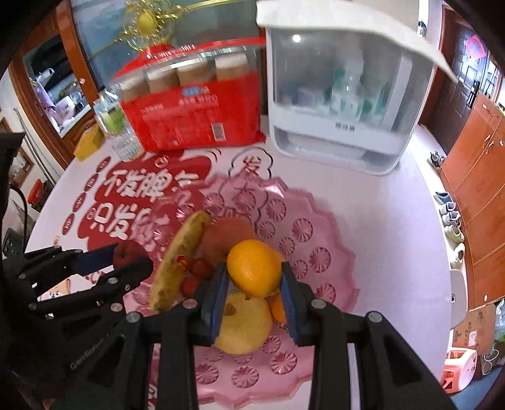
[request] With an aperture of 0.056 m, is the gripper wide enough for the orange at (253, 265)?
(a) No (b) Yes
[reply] b
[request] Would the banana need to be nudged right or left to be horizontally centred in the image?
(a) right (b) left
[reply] a
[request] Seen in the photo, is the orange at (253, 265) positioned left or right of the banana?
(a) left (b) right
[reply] b
